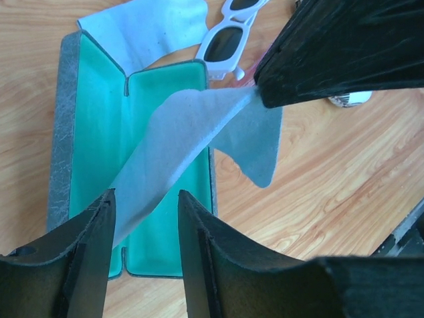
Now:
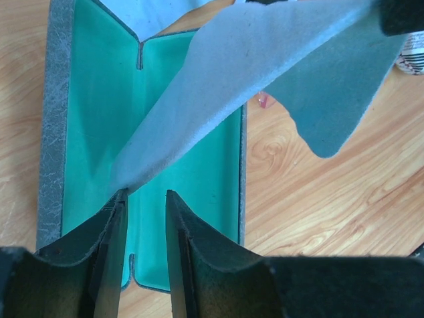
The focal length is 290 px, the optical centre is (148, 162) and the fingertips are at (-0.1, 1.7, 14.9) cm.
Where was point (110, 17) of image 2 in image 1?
[105, 55]
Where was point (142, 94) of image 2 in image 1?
[129, 114]
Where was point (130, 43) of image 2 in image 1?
[119, 76]
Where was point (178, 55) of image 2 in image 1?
[155, 87]
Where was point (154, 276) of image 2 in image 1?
[145, 266]
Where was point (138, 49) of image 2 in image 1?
[124, 81]
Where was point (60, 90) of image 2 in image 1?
[70, 100]
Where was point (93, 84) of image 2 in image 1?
[91, 105]
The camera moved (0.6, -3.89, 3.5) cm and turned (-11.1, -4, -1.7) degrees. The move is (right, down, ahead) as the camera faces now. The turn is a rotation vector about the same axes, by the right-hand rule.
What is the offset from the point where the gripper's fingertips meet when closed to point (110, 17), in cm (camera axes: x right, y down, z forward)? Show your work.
In image 1: (105, 55)
Lens distortion: small
Without the rotation = (105, 55) rotated by (11.1, 4, 1.7) degrees = (127, -15)
Shift in y = -15 - 17 = -32 px
Pixels from centre = -15 - 162 = -177 px
Depth = (focal length × move down - pixels from centre × move ahead) / shift = (290 × (-3.89) - (-177) × 3.5) / (-32) = (-1128.1 - (-619.5)) / (-32) = -508.6 / (-32) = 15.9 cm
Right of the camera = (x - centre x) × depth / focal length = (110 - 148) × 15.9 / 290 = -2.1 cm
Down from the camera = (y - centre y) × depth / focal length = (17 - 162) × 15.9 / 290 = -8.0 cm
From the fingertips = (right, down, depth) - fingertips = (-2.1, -8.0, 15.9) - (-0.1, 1.7, 14.9) = (-2.0, -9.7, 1.0) cm
Would the fingertips close on that exact spot? no
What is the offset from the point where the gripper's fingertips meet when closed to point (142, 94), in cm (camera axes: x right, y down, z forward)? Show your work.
In image 1: (129, 114)
Lens distortion: small
Without the rotation = (129, 114) rotated by (11.1, 4, 1.7) degrees = (151, 53)
Shift in y = 53 - 94 = -41 px
Pixels from centre = 53 - 162 = -109 px
Depth = (focal length × move down - pixels from centre × move ahead) / shift = (290 × (-3.89) - (-109) × 3.5) / (-41) = (-1128.1 - (-381.5)) / (-41) = -746.6 / (-41) = 18.2 cm
Right of the camera = (x - centre x) × depth / focal length = (142 - 148) × 18.2 / 290 = -0.4 cm
Down from the camera = (y - centre y) × depth / focal length = (94 - 162) × 18.2 / 290 = -4.3 cm
From the fingertips = (right, down, depth) - fingertips = (-0.4, -4.3, 18.2) - (-0.1, 1.7, 14.9) = (-0.3, -6.0, 3.3) cm
Would the fingertips close on that exact spot? no
